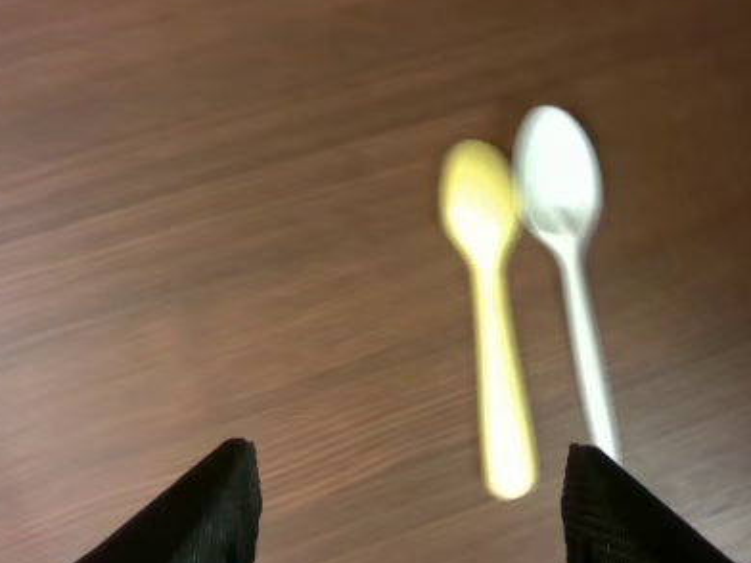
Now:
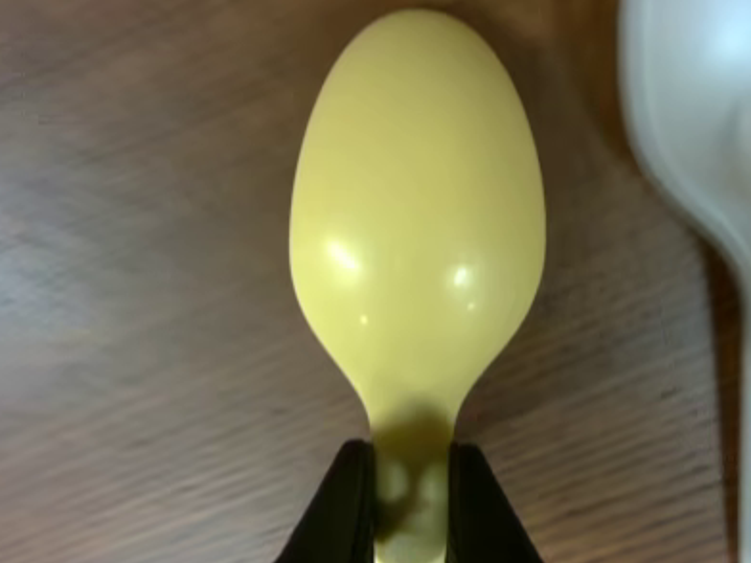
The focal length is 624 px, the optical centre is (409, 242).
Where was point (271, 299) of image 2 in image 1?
[421, 258]
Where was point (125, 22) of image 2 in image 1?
[386, 160]
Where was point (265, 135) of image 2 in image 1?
[427, 200]
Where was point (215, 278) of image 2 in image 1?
[402, 249]
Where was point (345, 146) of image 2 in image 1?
[460, 202]
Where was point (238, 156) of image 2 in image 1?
[417, 206]
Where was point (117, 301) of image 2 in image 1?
[364, 255]
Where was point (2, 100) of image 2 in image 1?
[339, 180]
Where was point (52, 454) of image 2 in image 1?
[324, 318]
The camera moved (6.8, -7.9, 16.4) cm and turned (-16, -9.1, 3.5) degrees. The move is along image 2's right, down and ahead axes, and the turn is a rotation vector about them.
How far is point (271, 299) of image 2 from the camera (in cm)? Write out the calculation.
In image 1: (421, 258)
Lens distortion: small
Without the rotation = (421, 258) rotated by (16, 9.1, -3.5) degrees = (519, 75)
Parallax in x = 519 - 271 = 248 px
Pixels from centre = 519 - 409 = 110 px
Depth = (focal length * move right - pixels from centre * move ahead) / parallax = (624 * 6.8 - 110 * 16.4) / 248 = (4243.2 - 1804) / 248 = 2439.2 / 248 = 9.8 cm
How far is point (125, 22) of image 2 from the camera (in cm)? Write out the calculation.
In image 1: (386, 160)
Lens distortion: small
Without the rotation = (386, 160) rotated by (16, 9.1, -3.5) degrees = (477, -32)
Parallax in x = 477 - 125 = 352 px
Pixels from centre = 477 - 409 = 68 px
Depth = (focal length * move right - pixels from centre * move ahead) / parallax = (624 * 6.8 - 68 * 16.4) / 352 = (4243.2 - 1115.2) / 352 = 3128 / 352 = 8.9 cm
